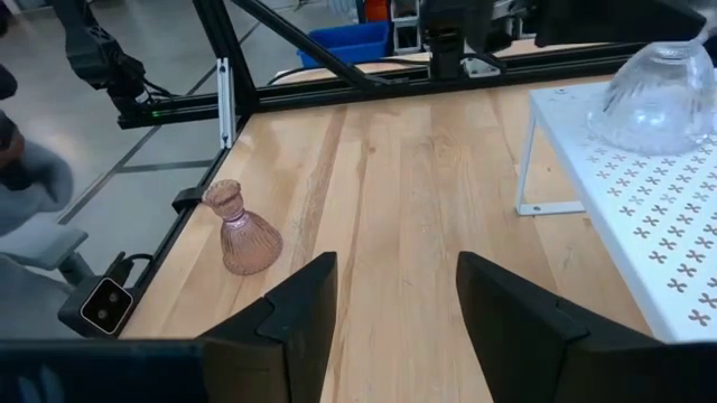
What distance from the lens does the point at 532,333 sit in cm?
6.6

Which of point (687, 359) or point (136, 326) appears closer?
point (687, 359)

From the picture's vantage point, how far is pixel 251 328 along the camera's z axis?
6.2 cm

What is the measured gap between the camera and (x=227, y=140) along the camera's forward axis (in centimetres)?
59.4

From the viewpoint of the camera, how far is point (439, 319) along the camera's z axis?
0.31 meters

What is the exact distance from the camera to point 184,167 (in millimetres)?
2084

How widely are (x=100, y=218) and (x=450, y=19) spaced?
202.6 cm

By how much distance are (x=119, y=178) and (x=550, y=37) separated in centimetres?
245.6

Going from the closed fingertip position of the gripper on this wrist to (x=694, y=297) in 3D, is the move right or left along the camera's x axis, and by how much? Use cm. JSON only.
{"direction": "right", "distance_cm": 13.5}

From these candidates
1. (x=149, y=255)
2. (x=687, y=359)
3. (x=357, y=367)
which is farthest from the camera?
(x=149, y=255)

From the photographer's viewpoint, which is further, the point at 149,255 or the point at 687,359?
the point at 149,255

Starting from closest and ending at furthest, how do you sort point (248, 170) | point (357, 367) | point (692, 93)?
1. point (692, 93)
2. point (357, 367)
3. point (248, 170)

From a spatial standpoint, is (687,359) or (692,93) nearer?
(687,359)

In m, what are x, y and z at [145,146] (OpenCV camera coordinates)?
(-1.404, -0.372, 2.349)

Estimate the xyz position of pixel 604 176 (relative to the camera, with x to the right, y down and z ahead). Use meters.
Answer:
(0.149, -0.016, 0.218)

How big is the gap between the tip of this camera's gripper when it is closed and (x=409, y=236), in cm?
28.2

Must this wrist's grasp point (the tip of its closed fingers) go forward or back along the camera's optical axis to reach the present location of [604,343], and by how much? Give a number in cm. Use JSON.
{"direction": "back", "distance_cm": 5.3}

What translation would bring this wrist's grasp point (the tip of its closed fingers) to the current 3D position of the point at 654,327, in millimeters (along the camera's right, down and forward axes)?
(119, 36, 48)

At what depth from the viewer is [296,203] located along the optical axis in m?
0.46

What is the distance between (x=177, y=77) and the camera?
115.85 inches

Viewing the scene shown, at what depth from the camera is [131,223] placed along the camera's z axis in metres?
1.79

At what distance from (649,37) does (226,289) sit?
39.5cm

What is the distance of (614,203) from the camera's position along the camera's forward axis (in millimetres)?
202

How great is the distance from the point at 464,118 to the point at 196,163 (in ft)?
6.22

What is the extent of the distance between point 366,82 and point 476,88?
183mm

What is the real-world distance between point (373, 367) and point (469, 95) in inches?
18.00

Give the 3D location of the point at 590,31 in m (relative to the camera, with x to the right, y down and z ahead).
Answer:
(0.143, -0.106, 0.222)
